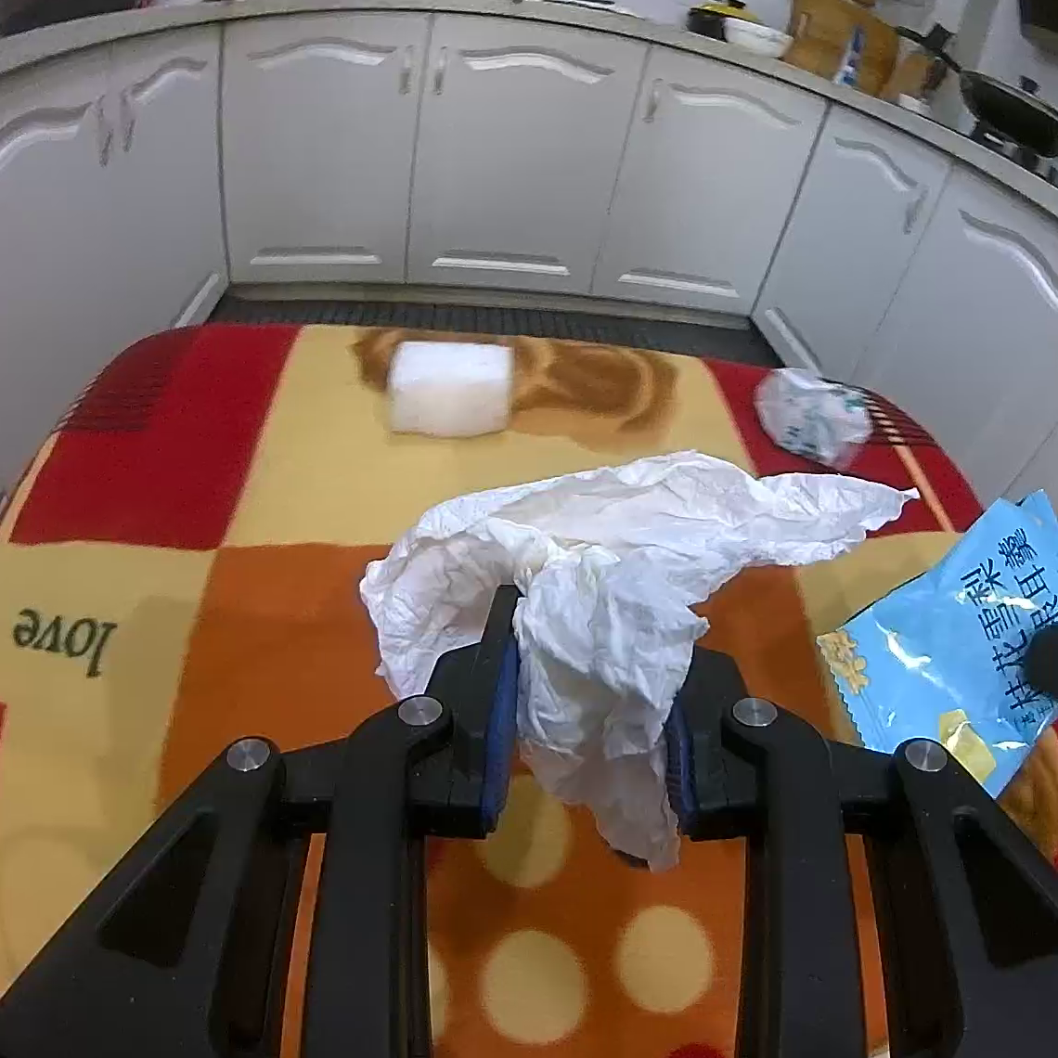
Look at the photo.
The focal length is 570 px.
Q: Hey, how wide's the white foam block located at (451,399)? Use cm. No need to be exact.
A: 6
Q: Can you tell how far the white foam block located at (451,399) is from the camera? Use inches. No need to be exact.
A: 10
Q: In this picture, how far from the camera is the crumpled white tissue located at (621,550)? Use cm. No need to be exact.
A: 11
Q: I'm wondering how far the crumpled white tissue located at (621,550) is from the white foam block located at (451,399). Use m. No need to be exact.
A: 0.17
